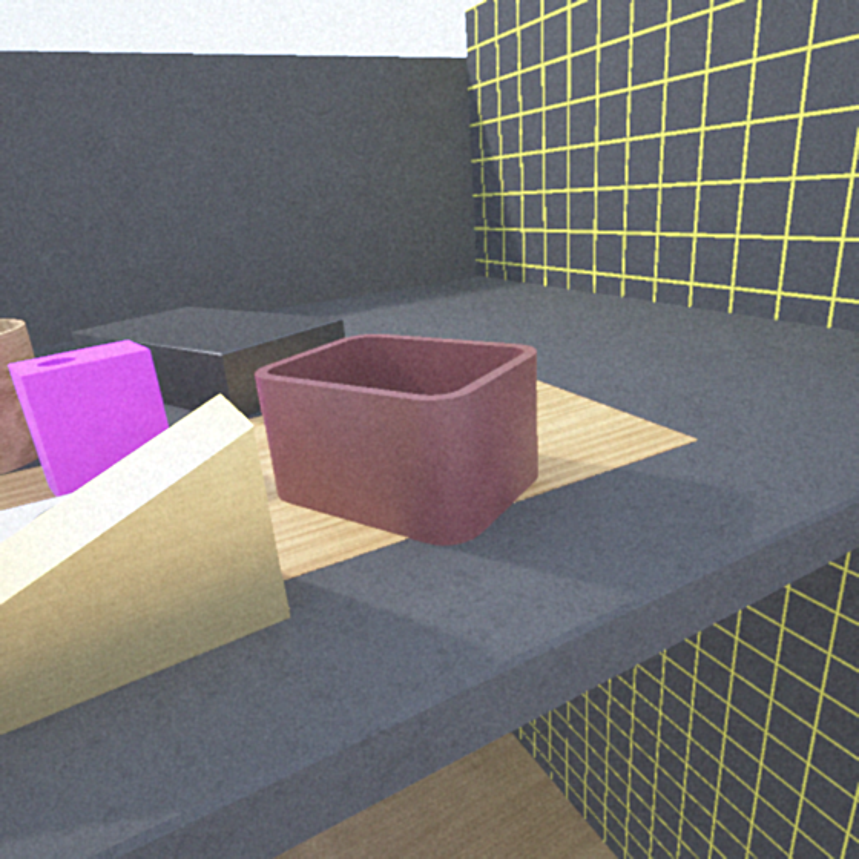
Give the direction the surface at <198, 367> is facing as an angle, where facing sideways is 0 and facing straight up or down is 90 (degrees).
0
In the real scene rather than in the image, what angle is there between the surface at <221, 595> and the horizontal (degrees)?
90
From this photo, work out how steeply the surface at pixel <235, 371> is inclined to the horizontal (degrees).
90
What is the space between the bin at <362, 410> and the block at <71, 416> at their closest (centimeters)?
8
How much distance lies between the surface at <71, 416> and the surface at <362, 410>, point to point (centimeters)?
17
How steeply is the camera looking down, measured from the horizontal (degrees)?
21
